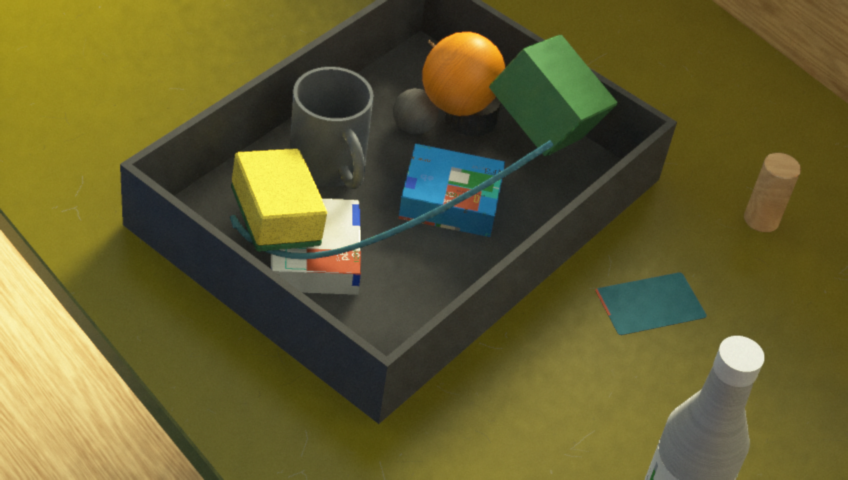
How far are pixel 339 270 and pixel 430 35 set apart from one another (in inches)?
14.08

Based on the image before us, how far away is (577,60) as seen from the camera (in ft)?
4.667

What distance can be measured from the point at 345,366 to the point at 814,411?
1.305 ft

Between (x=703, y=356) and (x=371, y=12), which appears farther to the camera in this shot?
(x=371, y=12)

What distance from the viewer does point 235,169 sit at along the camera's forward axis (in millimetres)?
1342

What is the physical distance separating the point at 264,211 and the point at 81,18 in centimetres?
38.2

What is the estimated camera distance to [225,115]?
4.534 feet

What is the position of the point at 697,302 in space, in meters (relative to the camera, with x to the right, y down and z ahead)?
(0.241, 0.055, 1.375)

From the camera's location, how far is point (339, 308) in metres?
1.322

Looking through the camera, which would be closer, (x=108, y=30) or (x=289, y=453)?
(x=289, y=453)

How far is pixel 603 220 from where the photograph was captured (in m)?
1.412

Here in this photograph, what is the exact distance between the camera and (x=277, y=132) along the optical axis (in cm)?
145.8

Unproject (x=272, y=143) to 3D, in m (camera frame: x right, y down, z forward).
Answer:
(-0.140, -0.089, 1.448)

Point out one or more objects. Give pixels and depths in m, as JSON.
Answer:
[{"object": "block", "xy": [552, 94], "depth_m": 1.379}]

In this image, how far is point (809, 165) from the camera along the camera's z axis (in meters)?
1.514

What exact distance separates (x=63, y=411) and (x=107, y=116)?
79.7 cm

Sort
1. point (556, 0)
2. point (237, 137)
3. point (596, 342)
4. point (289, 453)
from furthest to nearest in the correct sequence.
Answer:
point (556, 0), point (237, 137), point (596, 342), point (289, 453)

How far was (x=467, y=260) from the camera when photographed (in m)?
1.376
